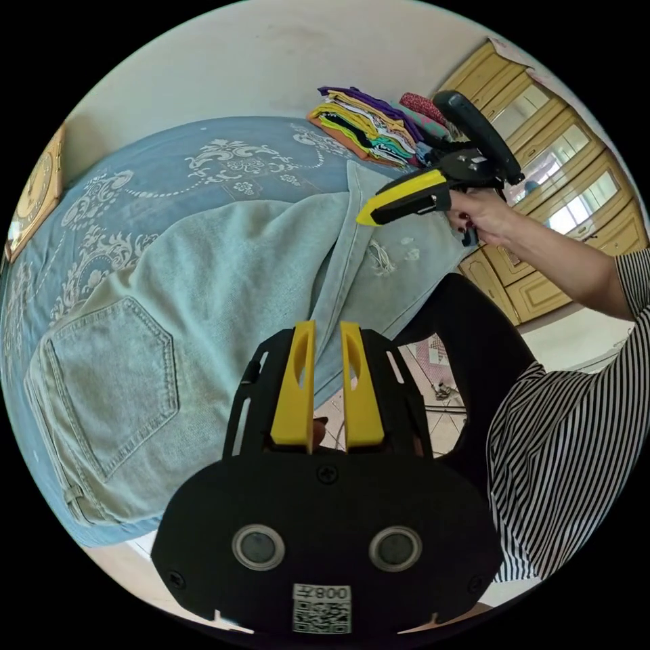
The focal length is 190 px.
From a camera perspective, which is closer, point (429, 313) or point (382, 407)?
point (382, 407)

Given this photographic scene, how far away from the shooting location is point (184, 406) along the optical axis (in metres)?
0.175

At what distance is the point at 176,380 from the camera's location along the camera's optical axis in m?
0.182

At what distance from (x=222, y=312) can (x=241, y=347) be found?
0.174ft

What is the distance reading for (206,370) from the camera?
0.653ft

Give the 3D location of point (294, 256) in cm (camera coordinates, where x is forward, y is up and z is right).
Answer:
(29.7, 12.2, -5.4)

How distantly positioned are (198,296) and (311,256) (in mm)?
188

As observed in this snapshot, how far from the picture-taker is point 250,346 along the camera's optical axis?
226 mm

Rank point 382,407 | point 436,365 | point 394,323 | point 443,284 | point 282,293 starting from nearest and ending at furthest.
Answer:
point 382,407 < point 282,293 < point 394,323 < point 443,284 < point 436,365

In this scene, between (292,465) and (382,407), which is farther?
(382,407)

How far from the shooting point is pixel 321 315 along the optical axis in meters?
0.274

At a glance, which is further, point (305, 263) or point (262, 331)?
point (305, 263)

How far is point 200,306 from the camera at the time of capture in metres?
0.218

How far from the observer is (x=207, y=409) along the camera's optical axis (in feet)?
0.596

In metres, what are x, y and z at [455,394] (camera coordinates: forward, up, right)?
(1.149, -0.455, 0.923)

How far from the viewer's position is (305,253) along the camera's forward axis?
0.307 metres

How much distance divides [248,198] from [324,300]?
297mm

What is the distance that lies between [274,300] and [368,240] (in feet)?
0.856

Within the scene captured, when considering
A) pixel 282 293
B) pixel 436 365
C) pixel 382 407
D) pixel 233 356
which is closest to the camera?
pixel 382 407

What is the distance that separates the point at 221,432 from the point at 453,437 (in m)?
1.583

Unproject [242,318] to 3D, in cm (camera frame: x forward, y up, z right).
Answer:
(23.2, 1.6, -10.9)

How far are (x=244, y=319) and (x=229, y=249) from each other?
110 millimetres

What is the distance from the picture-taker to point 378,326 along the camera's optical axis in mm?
318
